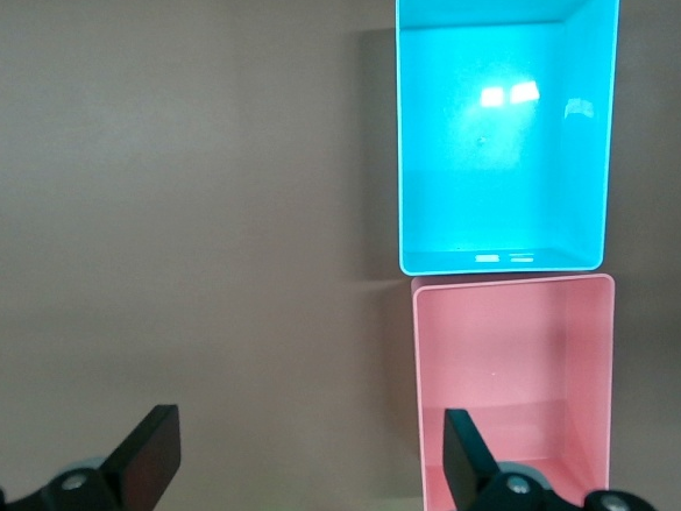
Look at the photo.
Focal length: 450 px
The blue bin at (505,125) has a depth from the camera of 596 mm.
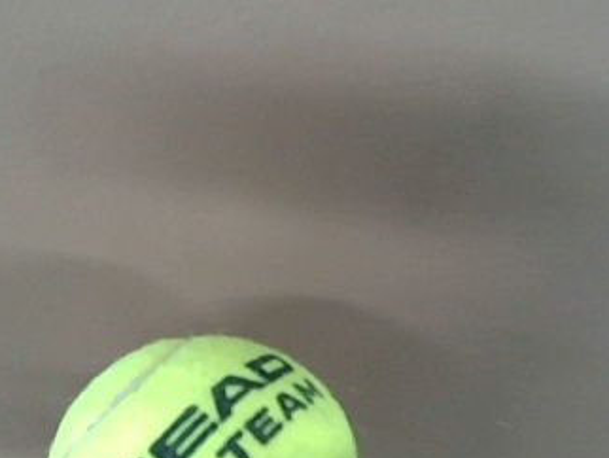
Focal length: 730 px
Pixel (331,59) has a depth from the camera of 166 mm.
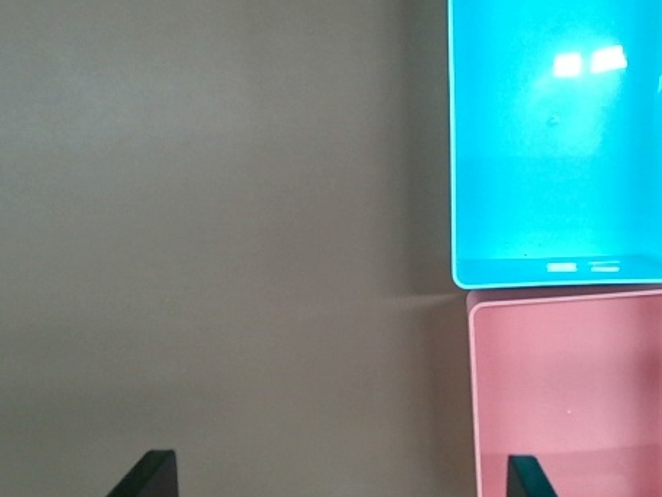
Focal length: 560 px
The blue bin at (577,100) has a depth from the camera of 580 mm.
